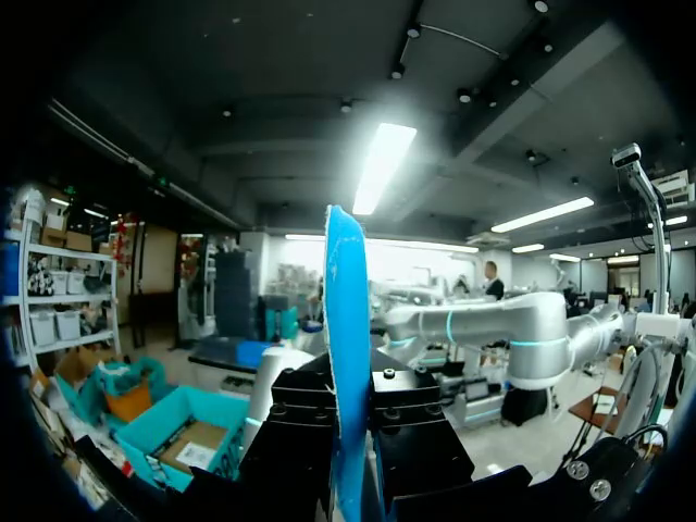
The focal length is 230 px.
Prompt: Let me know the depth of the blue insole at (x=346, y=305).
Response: roughly 0.08 meters

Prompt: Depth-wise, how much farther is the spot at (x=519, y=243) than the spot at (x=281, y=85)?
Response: roughly 3.00 meters

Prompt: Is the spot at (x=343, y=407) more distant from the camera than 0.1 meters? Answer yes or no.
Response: no

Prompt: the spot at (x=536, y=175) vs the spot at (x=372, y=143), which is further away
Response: the spot at (x=536, y=175)

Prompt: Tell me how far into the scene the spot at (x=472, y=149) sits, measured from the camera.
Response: roughly 1.94 meters

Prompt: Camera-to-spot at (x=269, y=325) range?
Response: roughly 1.89 meters

